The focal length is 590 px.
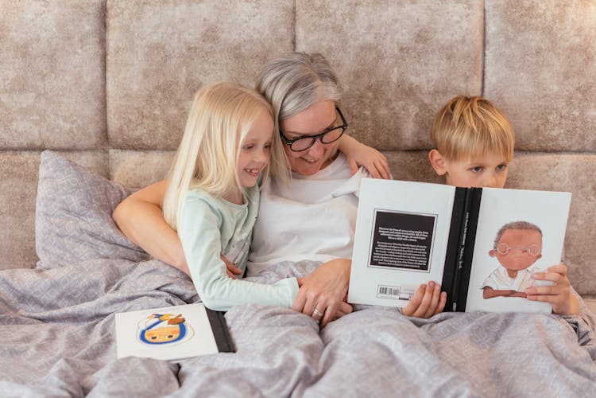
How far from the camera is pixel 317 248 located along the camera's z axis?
1640mm

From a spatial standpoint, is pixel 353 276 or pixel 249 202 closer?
pixel 353 276

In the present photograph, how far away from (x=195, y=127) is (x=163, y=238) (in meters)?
0.31

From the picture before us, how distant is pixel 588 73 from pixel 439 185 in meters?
0.91

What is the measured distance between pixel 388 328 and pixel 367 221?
277 millimetres

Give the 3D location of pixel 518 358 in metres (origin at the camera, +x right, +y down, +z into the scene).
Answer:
(0.46, 0.33, 1.24)

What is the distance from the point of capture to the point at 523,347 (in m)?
1.26

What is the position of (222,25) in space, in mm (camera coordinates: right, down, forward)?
(-240, -551, 1896)

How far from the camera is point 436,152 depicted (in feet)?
5.82

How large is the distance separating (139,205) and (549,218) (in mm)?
1067

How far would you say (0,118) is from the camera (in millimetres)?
1926

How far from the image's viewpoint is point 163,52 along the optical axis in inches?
74.6

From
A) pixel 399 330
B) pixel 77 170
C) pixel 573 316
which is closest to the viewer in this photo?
pixel 399 330

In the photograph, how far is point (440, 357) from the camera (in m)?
1.24

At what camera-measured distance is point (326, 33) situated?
1.90 metres

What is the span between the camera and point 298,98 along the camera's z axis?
1603 millimetres

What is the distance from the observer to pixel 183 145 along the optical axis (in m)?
1.58

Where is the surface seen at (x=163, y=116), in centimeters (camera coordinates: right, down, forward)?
(-44, -27, 192)

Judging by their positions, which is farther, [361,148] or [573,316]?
[361,148]

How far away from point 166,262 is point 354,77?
84 cm

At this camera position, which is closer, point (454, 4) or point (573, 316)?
point (573, 316)

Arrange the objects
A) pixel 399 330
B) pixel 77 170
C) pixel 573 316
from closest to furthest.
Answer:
pixel 399 330 → pixel 573 316 → pixel 77 170

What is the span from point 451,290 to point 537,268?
7.9 inches
